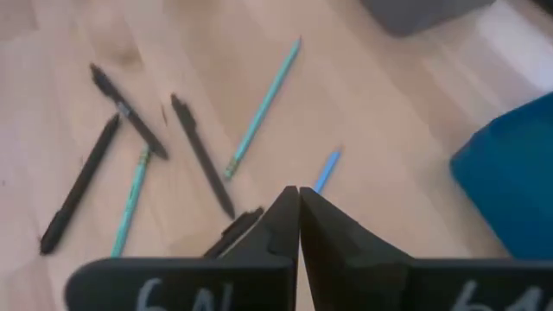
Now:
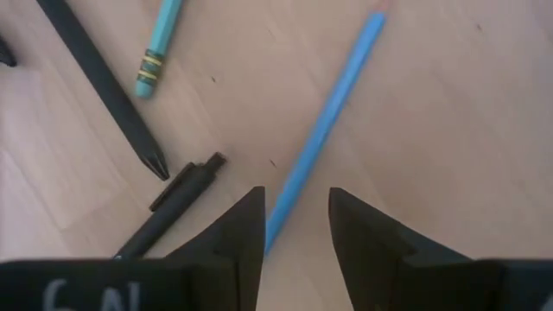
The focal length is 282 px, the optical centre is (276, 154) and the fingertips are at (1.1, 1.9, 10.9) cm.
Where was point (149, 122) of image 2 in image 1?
[228, 191]
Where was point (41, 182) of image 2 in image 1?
[162, 220]
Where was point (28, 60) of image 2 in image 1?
[172, 158]
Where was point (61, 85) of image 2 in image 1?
[186, 171]
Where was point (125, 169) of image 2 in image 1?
[211, 214]
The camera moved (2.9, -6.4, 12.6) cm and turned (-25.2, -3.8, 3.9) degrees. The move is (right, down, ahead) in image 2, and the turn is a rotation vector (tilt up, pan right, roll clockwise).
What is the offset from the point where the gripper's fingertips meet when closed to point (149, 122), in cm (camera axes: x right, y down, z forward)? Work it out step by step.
Same point in image 1: (228, 191)
Lens distortion: small
With the camera's turn undone = (228, 191) rotated by (25.2, 3.8, -3.9) degrees = (244, 67)
Shift in x = 244 - 149 = 95 px
Pixels from centre = 244 - 276 = -32 px
Depth = (focal length * move right - pixels from centre * move ahead) / shift = (282 * 2.9 - (-32) * 12.6) / 95 = (817.8 - (-403.2)) / 95 = 1221 / 95 = 12.9 cm
Right of the camera = (x - centre x) * depth / focal length = (149 - 276) * 12.9 / 282 = -5.8 cm
Down from the camera = (y - centre y) * depth / focal length = (122 - 154) * 12.9 / 282 = -1.5 cm
From the fingertips = (right, down, depth) - fingertips = (-5.8, -1.5, 12.9) - (1.1, 1.9, 10.9) = (-6.9, -3.4, 2.0) cm
Is that point where the fingertips would close? no
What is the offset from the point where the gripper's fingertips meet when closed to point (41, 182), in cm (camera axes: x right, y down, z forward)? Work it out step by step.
Same point in image 1: (162, 220)
Lens distortion: small
With the camera's turn undone = (162, 220) rotated by (25.2, 3.8, -3.9) degrees = (185, 101)
Shift in x = 185 - 41 = 144 px
Pixels from centre = 185 - 276 = -91 px
Depth = (focal length * move right - pixels from centre * move ahead) / shift = (282 * 2.9 - (-91) * 12.6) / 144 = (817.8 - (-1146.6)) / 144 = 1964.4 / 144 = 13.6 cm
Right of the camera ~ -11.5 cm
Down from the camera ~ 1.4 cm
From the fingertips = (right, down, depth) - fingertips = (-11.5, 1.4, 13.6) - (1.1, 1.9, 10.9) = (-12.6, -0.5, 2.7) cm
Is that point where the fingertips would close? no
